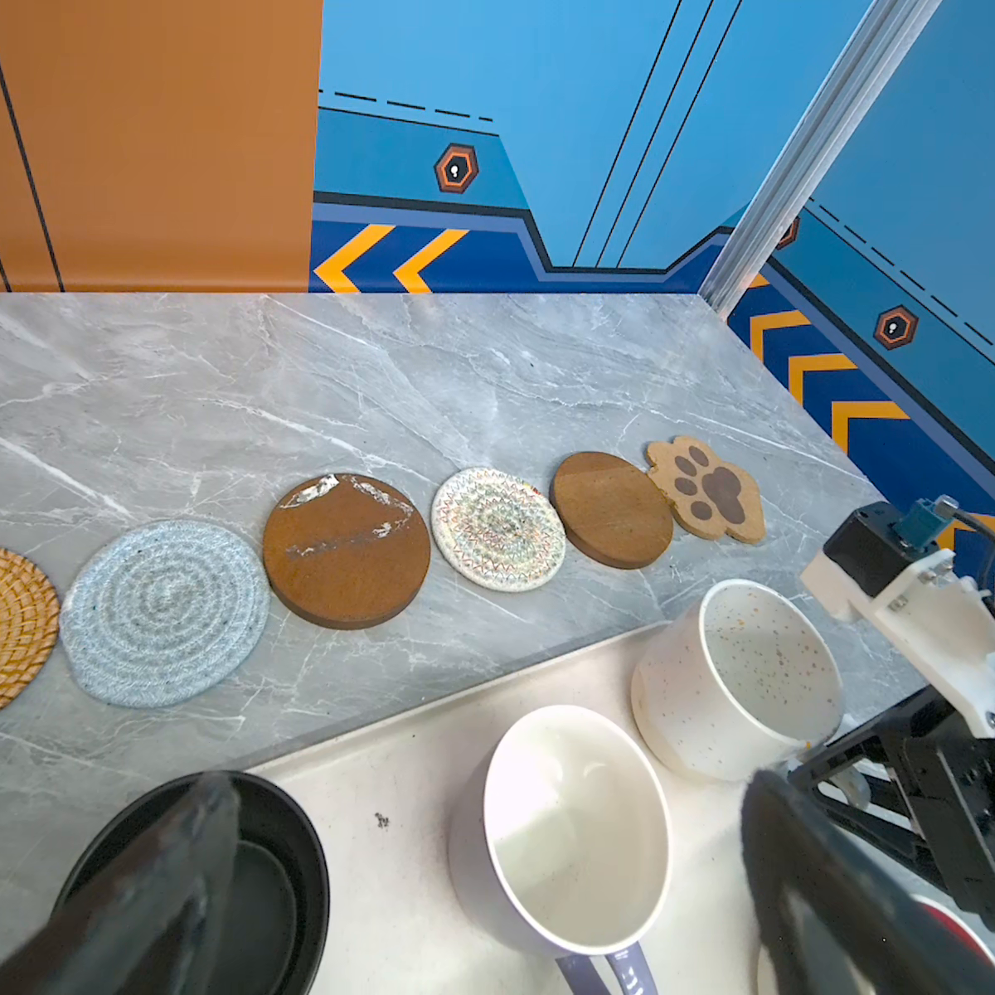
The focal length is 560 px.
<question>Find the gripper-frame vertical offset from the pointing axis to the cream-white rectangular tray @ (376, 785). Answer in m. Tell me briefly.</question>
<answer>Move 0.180 m down.</answer>
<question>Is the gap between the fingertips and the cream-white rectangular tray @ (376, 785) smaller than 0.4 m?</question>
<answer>Yes</answer>
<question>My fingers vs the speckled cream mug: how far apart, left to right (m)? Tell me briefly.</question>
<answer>0.174 m to the right, more or less.</answer>
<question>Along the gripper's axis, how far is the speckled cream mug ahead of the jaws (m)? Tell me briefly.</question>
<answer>Around 0.215 m to go.</answer>
